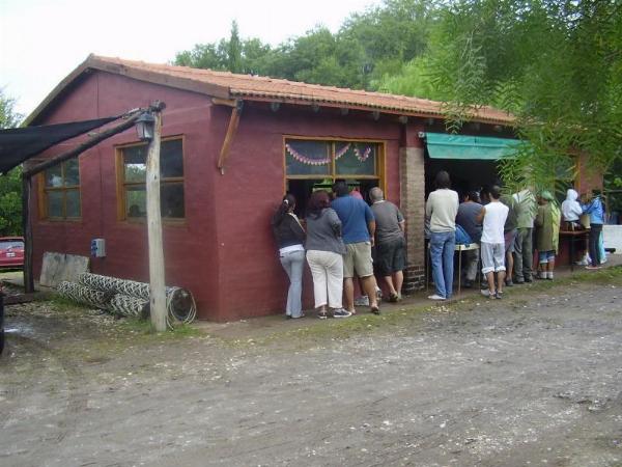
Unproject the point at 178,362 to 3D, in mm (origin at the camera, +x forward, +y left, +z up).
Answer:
(6918, 1408, -1374)

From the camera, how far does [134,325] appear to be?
28.9 feet

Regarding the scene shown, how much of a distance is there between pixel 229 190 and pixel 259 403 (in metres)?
3.80

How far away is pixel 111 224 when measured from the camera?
437 inches

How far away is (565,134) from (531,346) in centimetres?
507

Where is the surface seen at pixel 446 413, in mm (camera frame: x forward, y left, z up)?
(5133, -1069, -1421)

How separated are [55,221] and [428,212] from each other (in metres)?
7.49

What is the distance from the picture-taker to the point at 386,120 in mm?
10391

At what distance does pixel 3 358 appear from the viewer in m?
7.39

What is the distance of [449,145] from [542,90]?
8.35 metres

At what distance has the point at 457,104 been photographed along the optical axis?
3104 millimetres

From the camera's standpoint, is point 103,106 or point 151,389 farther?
point 103,106

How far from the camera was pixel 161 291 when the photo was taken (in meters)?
8.23

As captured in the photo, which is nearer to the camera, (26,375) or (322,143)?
(26,375)

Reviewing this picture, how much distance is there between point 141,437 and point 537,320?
589 cm

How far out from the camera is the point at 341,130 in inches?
388

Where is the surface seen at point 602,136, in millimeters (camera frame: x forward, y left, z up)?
(2705, -1215, 404)

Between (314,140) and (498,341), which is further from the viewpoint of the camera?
(314,140)

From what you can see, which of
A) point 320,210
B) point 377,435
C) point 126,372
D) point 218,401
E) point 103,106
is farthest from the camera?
point 103,106

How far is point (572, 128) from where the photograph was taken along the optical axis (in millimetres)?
2754

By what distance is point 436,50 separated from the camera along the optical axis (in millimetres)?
3133

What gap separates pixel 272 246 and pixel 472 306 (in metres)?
3.21

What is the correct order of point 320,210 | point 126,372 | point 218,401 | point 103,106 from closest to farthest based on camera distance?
point 218,401 → point 126,372 → point 320,210 → point 103,106
